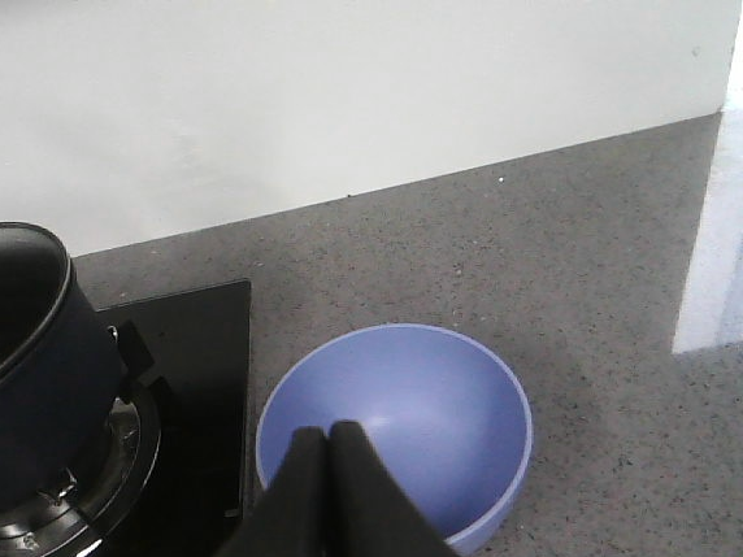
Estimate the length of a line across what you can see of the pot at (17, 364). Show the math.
Real span: about 17.4 cm
Edges: (18, 223), (18, 503)
Span in pixels = 503 - 223 = 280 px
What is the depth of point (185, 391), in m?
0.488
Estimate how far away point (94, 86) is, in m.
0.551
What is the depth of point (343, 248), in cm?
58.3
